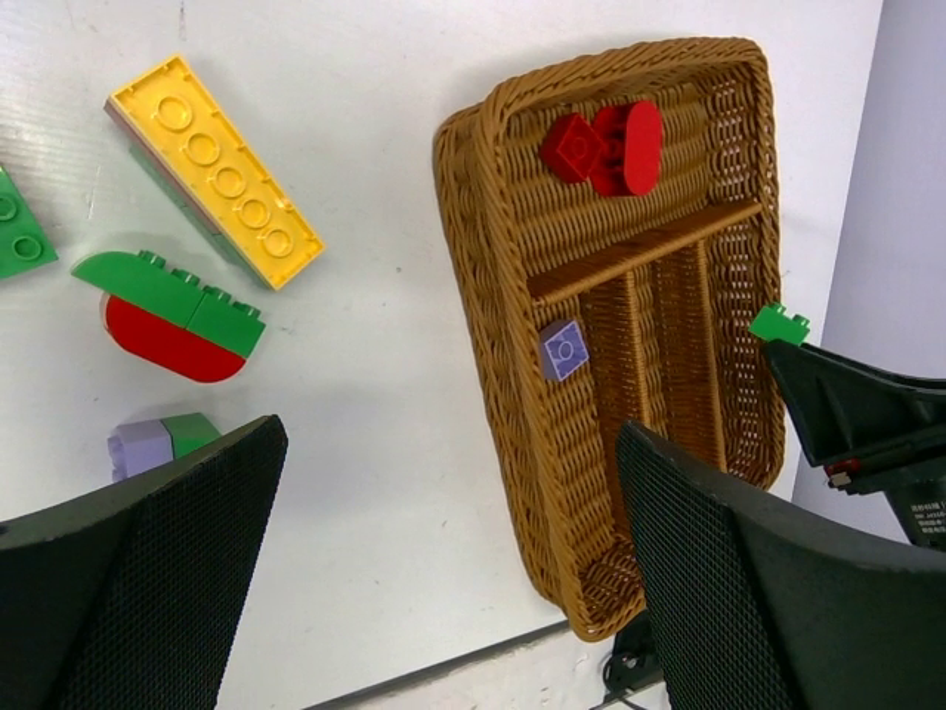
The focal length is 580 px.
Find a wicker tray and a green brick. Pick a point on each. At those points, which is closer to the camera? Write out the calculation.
Wicker tray: at (665, 274), depth ≈ 46.9 cm
Green brick: at (228, 324), depth ≈ 26.9 cm
Comparison: 26.9 < 46.9
Closer: green brick
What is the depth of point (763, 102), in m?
0.45
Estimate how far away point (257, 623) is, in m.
0.33
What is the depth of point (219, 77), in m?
0.28
